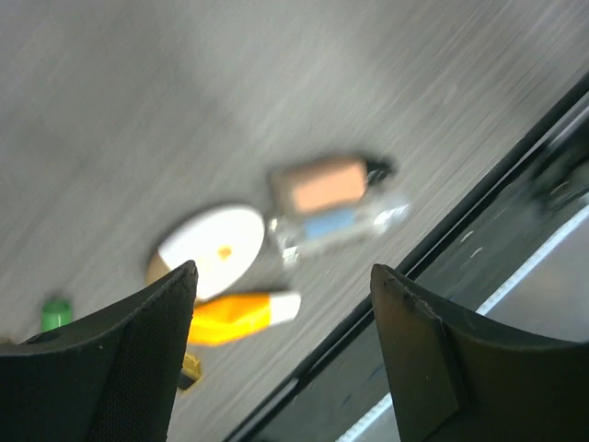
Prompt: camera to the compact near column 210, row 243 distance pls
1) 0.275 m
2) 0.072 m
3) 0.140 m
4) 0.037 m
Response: 1

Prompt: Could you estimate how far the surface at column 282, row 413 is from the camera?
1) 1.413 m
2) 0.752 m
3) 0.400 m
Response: 3

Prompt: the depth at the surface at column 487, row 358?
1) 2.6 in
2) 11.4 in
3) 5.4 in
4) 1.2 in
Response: 1

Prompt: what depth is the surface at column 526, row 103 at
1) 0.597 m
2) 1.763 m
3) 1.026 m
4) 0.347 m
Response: 4

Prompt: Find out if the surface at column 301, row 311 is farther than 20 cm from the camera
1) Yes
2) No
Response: 1

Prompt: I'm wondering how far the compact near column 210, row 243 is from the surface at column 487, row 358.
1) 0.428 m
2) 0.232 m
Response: 2

